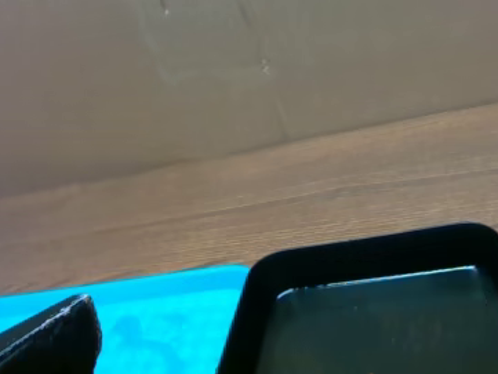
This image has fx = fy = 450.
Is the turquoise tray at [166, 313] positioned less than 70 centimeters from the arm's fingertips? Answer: yes
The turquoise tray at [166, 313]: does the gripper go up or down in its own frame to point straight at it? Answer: down
